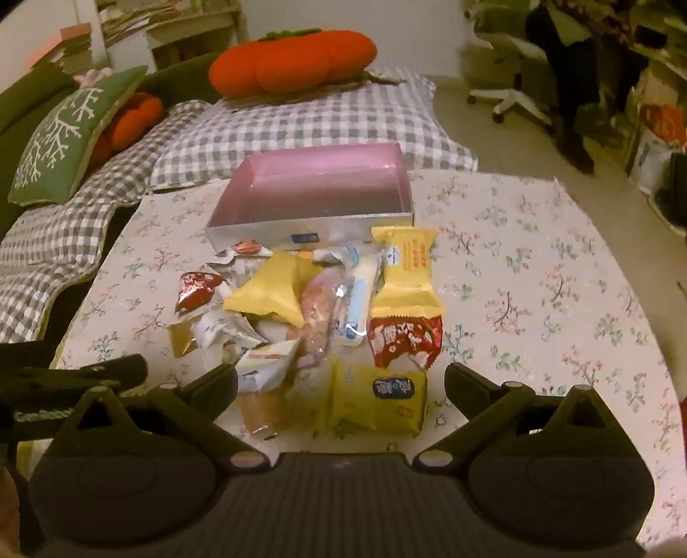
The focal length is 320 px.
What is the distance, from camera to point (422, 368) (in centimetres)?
25.6

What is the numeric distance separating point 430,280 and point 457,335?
0.060 m

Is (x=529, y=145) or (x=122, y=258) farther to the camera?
(x=529, y=145)

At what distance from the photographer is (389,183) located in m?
0.457

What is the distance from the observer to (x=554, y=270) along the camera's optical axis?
328 millimetres

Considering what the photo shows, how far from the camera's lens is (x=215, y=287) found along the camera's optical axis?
1.133 feet

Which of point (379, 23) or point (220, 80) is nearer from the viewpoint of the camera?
point (220, 80)

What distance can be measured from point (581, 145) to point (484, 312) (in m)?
1.410

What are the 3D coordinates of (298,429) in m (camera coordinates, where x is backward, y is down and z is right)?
(-0.245, 0.114, -0.035)

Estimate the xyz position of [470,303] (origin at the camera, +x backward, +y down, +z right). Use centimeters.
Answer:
(-31.1, 1.2, 13.5)

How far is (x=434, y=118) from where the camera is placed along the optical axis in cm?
52.9

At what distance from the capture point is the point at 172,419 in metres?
0.069

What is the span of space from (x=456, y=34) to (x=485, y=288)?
2.166m

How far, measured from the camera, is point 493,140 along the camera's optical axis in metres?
1.247

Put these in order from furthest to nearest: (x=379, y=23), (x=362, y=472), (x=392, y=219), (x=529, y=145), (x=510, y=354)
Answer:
(x=379, y=23)
(x=529, y=145)
(x=392, y=219)
(x=510, y=354)
(x=362, y=472)

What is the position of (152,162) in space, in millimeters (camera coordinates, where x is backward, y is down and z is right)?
(-550, -273, -395)

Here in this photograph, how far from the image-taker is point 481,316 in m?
0.299

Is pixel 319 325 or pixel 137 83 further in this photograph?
pixel 137 83

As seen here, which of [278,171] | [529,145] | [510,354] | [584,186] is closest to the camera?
[510,354]

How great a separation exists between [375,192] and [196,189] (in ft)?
1.041

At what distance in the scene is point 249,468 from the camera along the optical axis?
54 mm

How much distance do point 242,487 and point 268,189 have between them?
489 millimetres

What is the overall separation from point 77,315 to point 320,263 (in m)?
0.371
